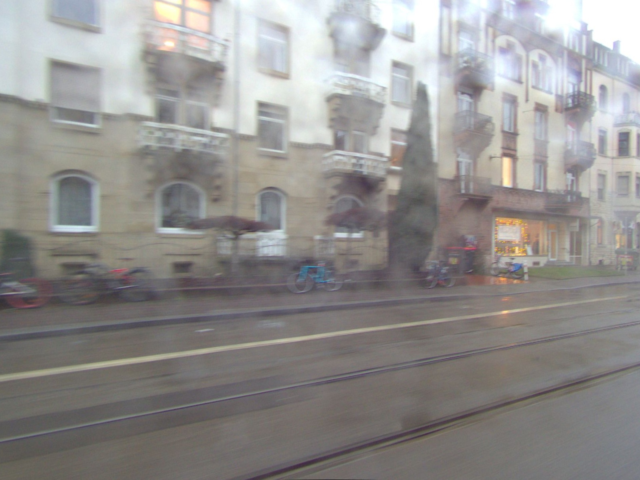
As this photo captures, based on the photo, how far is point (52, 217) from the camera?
1403cm

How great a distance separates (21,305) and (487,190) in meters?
23.5

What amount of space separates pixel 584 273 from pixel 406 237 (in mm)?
11490

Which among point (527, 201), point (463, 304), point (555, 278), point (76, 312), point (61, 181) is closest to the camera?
point (76, 312)

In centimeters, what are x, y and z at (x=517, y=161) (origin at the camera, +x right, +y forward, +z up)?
(1327, 2604, 504)

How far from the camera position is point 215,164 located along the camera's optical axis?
15.2 meters

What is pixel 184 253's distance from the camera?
1535cm

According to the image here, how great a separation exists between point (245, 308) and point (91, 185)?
31.4ft

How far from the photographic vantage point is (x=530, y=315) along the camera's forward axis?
27.4 ft

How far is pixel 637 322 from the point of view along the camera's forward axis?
24.9 ft

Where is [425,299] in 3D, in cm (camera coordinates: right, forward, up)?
(301, 1112, -163)

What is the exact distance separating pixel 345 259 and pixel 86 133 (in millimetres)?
10369

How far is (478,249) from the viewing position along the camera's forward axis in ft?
64.5

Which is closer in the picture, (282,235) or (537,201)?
(282,235)

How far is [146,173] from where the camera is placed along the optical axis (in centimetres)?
1436

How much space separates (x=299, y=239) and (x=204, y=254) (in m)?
4.46

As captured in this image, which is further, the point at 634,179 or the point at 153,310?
the point at 634,179

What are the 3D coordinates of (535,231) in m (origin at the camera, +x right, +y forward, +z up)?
(17.11, 30.66, 0.64)

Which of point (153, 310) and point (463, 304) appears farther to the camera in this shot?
point (463, 304)

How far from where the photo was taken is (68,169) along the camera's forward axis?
1422 cm

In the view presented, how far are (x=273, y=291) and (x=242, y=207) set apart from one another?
6.93 meters

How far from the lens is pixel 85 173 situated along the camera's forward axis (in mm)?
14460

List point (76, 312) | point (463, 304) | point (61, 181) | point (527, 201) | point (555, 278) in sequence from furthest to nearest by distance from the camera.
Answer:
1. point (527, 201)
2. point (555, 278)
3. point (61, 181)
4. point (463, 304)
5. point (76, 312)
